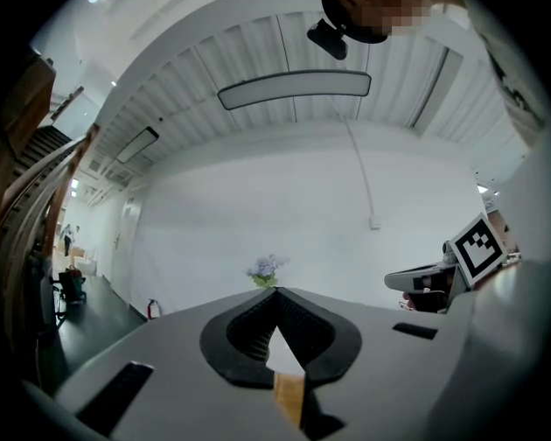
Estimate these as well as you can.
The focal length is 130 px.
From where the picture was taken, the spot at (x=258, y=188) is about 47 in away.
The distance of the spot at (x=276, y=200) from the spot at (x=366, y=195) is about 29 in.
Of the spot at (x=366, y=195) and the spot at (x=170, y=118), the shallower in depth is the spot at (x=366, y=195).
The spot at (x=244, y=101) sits 35 in from the camera.
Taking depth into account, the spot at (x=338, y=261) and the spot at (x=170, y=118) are 100 in apart.
